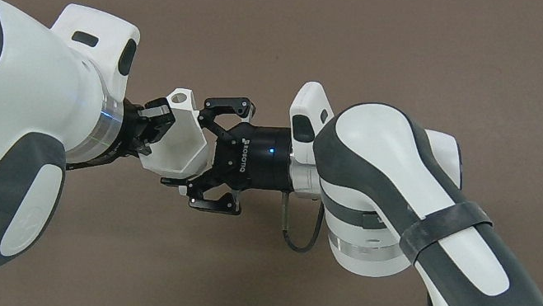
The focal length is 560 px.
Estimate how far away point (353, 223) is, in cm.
51.4
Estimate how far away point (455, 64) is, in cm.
87.6
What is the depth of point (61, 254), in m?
0.85
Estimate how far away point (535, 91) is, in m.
0.87
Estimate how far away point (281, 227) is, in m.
0.86
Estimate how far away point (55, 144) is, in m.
0.39
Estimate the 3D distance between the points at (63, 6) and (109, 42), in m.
0.49
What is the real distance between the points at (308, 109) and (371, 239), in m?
0.16
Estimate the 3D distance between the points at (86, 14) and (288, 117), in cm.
43.7
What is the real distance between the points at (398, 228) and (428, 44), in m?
0.54
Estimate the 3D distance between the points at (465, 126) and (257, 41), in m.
0.35
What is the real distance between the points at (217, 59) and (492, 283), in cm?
60.5
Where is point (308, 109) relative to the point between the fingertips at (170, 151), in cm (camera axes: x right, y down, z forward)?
16.7, -3.3, -12.3
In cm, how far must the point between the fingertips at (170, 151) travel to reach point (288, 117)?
23.0
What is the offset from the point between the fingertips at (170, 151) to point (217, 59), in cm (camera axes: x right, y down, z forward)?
4.3, -15.6, 16.4
